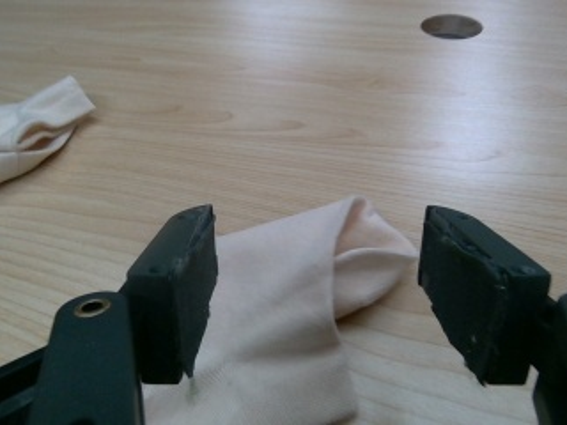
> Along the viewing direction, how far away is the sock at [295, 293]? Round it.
6 in or so.
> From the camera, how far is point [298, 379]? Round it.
About 6 in.
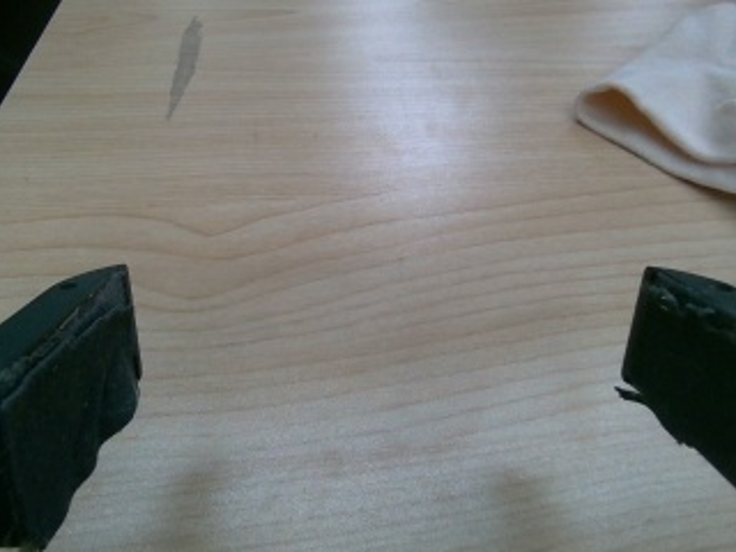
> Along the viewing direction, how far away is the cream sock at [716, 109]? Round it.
7 in or so.
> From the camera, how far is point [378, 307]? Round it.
About 5 in.
